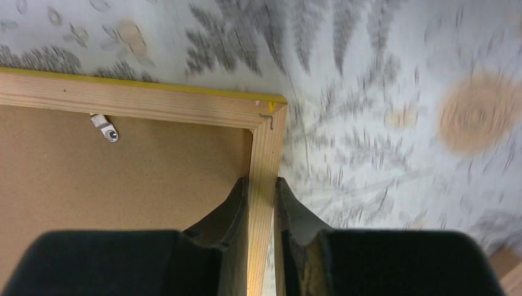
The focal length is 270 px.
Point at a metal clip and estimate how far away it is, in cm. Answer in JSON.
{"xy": [98, 119], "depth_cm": 14.1}
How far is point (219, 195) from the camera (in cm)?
16.2
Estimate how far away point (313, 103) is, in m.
0.148
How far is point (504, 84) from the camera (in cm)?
14.5
